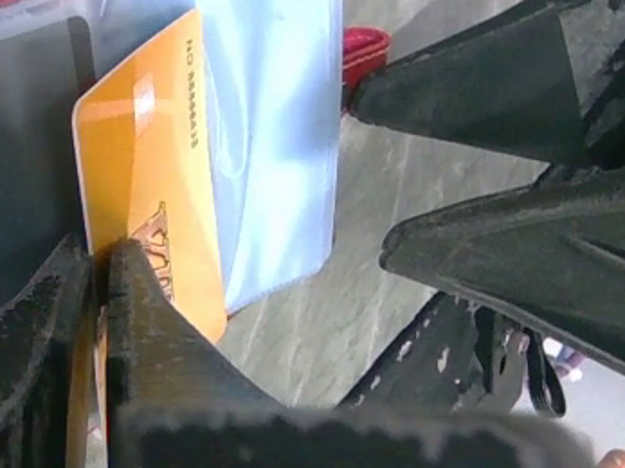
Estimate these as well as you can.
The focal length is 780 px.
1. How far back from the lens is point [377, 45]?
About 21.9 centimetres.
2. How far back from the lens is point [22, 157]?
About 13.7 centimetres.
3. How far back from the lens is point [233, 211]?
About 19.4 centimetres.
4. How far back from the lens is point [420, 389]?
About 34.5 centimetres.
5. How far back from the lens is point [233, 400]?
About 7.8 centimetres.
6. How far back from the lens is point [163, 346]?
About 9.3 centimetres.
